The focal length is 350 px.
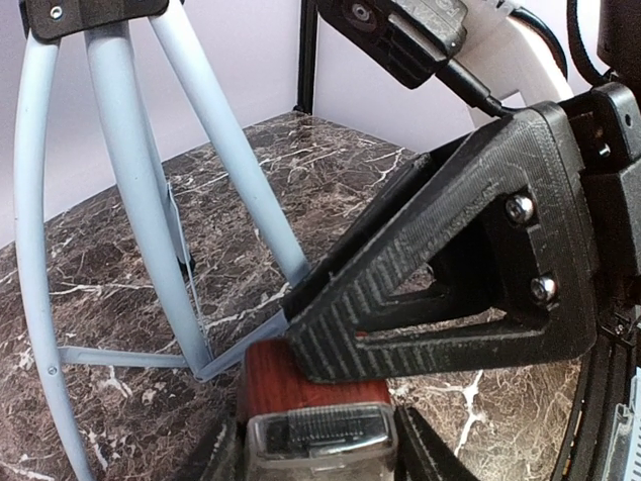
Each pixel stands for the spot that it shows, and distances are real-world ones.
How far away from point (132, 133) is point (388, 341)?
0.127 m

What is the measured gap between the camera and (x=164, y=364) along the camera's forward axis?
0.717 ft

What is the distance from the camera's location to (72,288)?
0.340 metres

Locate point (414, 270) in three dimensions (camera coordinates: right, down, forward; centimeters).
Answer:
(2.1, 0.7, 7.6)

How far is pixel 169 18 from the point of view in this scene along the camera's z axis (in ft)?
0.318

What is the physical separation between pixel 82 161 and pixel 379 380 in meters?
0.590

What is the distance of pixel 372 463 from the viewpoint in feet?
0.236

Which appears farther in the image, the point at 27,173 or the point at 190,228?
the point at 190,228

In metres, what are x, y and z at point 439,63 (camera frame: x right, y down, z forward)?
(0.039, -0.058, 0.100)

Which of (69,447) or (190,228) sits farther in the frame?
(190,228)

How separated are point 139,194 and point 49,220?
45.0 cm

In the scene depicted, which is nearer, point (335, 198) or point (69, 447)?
point (69, 447)

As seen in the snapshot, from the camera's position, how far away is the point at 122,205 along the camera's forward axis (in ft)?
1.541

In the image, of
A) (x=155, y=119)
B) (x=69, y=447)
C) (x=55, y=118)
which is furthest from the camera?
(x=155, y=119)

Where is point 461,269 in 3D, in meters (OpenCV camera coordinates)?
(0.053, 0.011, 0.122)

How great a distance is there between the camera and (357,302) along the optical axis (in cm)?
7.8

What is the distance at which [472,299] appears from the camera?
12.5 centimetres

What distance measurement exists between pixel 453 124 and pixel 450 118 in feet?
0.046

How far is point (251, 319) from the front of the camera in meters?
0.336

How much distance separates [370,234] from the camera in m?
0.117

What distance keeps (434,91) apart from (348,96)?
22.5cm

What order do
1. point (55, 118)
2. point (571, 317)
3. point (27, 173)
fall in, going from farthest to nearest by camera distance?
point (55, 118)
point (27, 173)
point (571, 317)

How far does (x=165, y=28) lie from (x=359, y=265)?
0.104 meters
